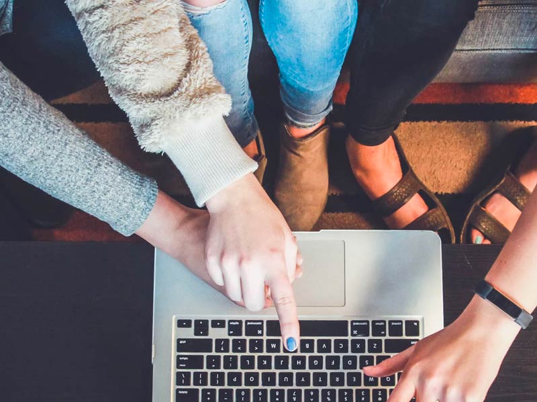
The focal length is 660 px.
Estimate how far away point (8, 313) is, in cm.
69.6
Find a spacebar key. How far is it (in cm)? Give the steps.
Pixel: (313, 328)
Edges: (267, 328), (347, 327)
Span in pixels = √((347 − 267)² + (328 − 327)²) = 80 px
Actual span ≈ 8.3 cm
Distance from the camera = focal length × actual span / span in pixels = 660 × 8.3 / 80 = 68.5 cm
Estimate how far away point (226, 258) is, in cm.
63.5
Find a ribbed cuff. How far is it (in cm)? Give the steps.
Pixel: (207, 157)
Edges: (176, 130), (234, 181)
Span in pixels = √((234 − 176)² + (181 − 130)²) = 77 px
Actual span ≈ 7.6 cm
Distance from the camera = focal length × actual span / span in pixels = 660 × 7.6 / 77 = 65.1 cm
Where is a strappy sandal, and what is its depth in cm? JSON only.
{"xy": [504, 189], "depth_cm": 111.2}
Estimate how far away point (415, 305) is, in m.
0.686
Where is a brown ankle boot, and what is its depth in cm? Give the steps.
Pixel: (302, 177)
Edges: (299, 230), (305, 137)
Span in pixels = √((305 − 299)² + (230 − 137)²) = 93 px
Actual span ≈ 15.2 cm
Distance from the camera = focal length × actual span / span in pixels = 660 × 15.2 / 93 = 107.9 cm
